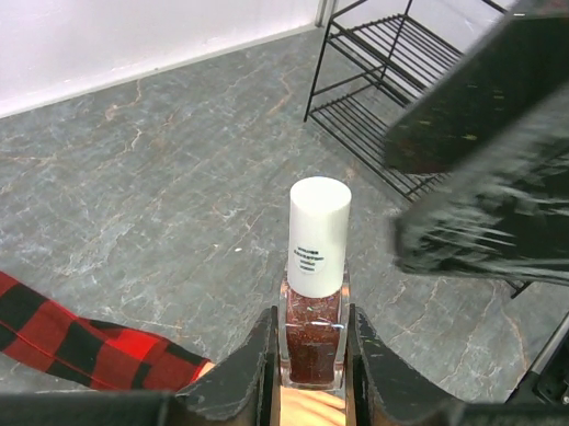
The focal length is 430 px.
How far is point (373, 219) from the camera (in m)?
0.616
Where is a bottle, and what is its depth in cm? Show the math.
Location: (314, 295)
Opposite edges: (283, 280), (347, 285)
Size in pixels = sqrt((347 - 283)^2 + (285 - 280)^2) = 64 px
True size: about 1.9 cm
Depth = focal length * true size / size in pixels = 430 * 1.9 / 64 = 12.8 cm
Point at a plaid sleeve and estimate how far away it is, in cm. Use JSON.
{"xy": [100, 355], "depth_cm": 37.9}
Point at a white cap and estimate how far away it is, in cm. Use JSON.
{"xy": [319, 216], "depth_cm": 10.3}
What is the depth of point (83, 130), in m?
0.586
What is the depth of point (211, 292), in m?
0.494
